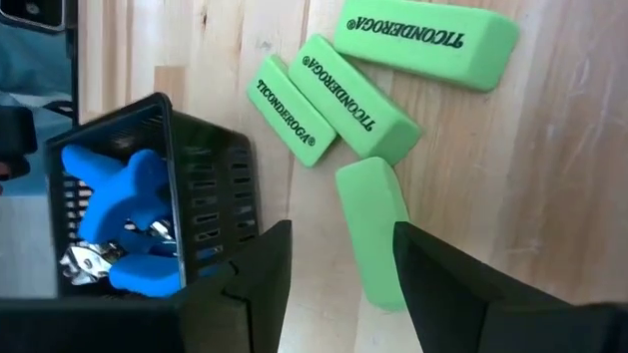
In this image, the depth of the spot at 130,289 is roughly 0.16 meters.
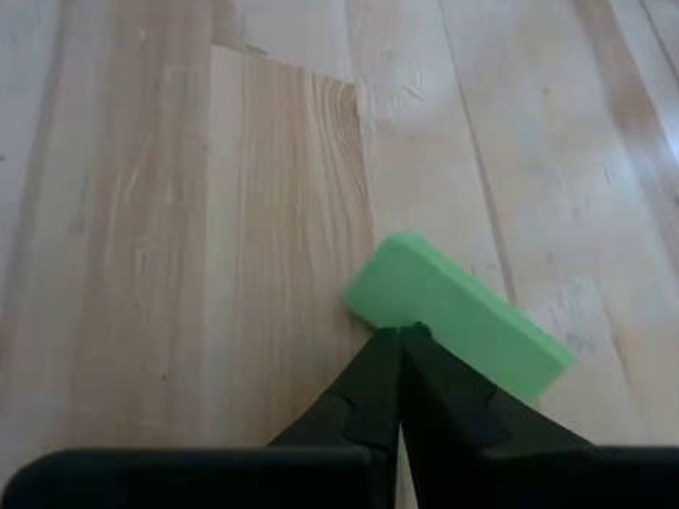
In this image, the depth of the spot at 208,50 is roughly 0.14 meters.
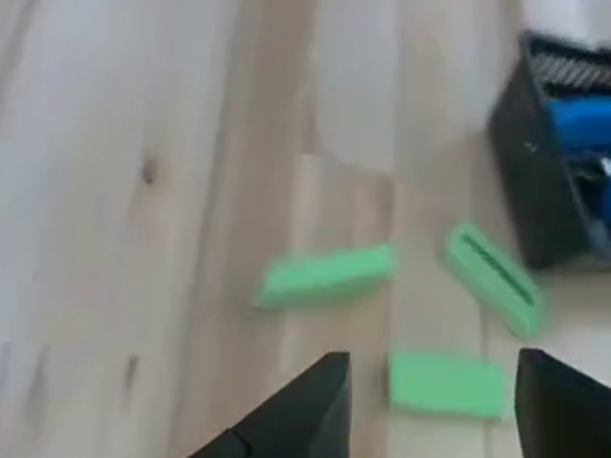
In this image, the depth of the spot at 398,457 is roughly 0.22 meters.
